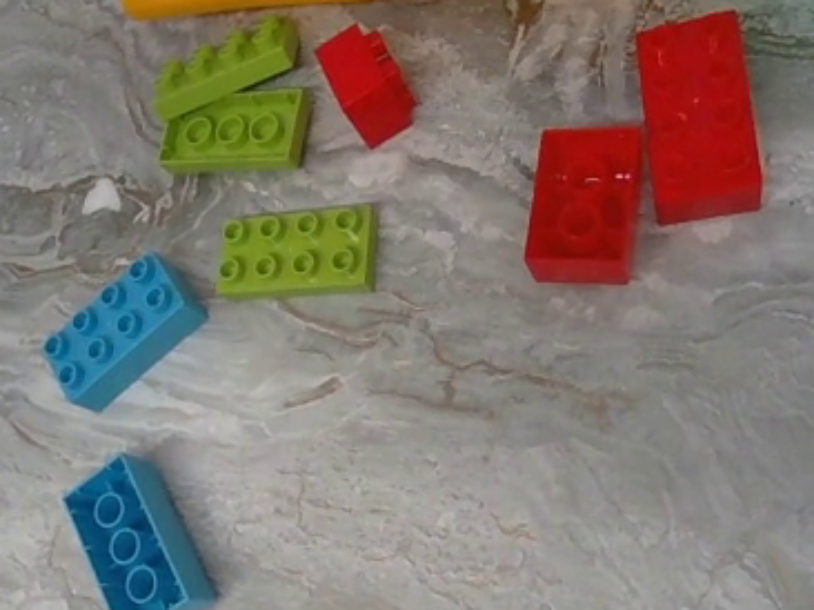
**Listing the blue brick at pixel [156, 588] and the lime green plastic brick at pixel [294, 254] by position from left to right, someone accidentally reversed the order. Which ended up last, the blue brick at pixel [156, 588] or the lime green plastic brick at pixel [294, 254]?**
the blue brick

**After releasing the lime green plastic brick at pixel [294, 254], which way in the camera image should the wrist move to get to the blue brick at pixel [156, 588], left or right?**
left

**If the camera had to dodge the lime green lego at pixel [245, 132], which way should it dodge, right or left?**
right

